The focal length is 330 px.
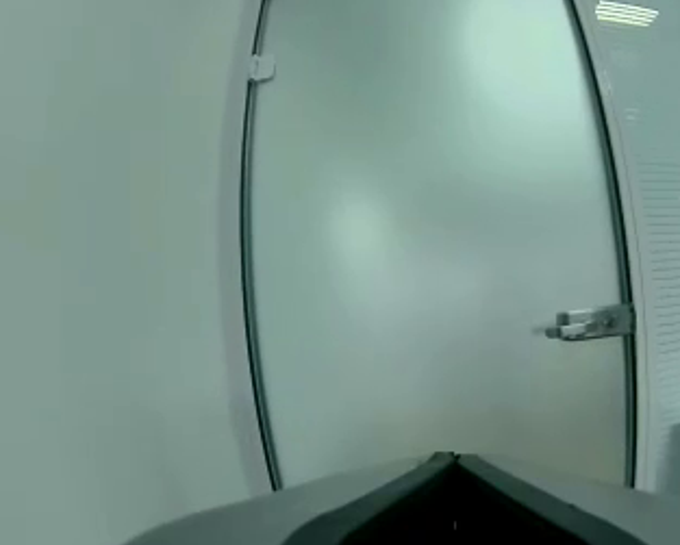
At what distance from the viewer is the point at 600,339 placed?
542 mm

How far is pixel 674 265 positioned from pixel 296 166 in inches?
36.27

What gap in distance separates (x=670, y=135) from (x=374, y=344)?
896 mm

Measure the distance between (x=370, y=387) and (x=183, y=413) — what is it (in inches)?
18.21

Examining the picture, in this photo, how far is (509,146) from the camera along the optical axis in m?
0.641

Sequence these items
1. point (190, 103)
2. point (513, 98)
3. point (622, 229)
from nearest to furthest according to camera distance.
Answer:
point (622, 229)
point (513, 98)
point (190, 103)

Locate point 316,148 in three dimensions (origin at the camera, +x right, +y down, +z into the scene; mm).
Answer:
(-63, -288, 772)

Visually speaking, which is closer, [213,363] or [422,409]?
[422,409]

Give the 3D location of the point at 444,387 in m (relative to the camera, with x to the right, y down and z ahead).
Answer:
(0.211, 0.245, 0.638)

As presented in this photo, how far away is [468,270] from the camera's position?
0.645 m

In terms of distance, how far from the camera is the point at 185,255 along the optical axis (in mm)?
797

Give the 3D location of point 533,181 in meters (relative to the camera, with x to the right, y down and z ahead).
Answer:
(0.408, -0.211, 0.618)

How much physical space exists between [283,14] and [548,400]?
1.233 m

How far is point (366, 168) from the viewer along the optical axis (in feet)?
2.399

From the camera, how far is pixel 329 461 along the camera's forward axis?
703mm

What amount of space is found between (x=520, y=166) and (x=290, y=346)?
0.654 meters

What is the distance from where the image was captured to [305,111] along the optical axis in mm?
792

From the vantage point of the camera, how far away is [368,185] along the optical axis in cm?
72.6

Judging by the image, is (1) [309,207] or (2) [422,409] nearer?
(2) [422,409]

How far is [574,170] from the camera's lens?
1.940 feet

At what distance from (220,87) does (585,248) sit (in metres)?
0.978

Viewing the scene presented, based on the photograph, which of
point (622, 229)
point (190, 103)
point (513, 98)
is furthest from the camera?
point (190, 103)

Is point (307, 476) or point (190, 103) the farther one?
point (190, 103)
